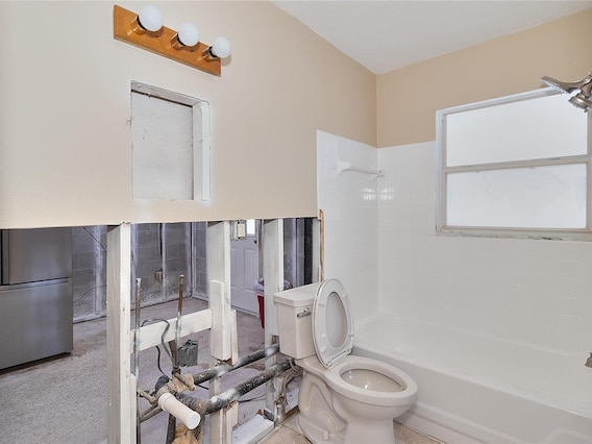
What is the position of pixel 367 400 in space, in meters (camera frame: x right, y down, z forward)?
(0.35, 0.86, 1.58)

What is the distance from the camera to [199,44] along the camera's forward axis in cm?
151

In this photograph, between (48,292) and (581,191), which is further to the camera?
(48,292)

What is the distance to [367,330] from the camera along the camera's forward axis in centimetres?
253

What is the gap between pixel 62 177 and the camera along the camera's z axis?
3.75ft

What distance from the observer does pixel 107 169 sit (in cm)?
125

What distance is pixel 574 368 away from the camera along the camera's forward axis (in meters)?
1.92

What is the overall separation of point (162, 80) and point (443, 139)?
6.67 feet

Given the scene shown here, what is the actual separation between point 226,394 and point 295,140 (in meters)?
1.47

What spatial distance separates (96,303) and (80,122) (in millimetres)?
3535

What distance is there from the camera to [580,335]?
1.95 metres

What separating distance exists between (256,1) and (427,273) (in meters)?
2.19

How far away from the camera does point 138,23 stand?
1.28 meters

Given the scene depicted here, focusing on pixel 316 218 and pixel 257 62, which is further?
pixel 316 218

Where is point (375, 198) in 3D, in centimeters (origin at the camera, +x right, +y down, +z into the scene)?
(69, -20, 281)

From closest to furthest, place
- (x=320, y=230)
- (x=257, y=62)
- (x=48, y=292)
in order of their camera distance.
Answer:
(x=257, y=62)
(x=320, y=230)
(x=48, y=292)

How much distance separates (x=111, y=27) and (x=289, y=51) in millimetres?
1044

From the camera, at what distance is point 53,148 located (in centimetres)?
112

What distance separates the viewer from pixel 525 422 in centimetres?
158

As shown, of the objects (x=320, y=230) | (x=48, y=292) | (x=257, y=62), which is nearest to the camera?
(x=257, y=62)

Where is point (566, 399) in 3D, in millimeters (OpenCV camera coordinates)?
(1300, 854, 1554)

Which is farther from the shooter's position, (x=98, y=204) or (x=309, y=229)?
(x=309, y=229)

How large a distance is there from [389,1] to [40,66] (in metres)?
1.72
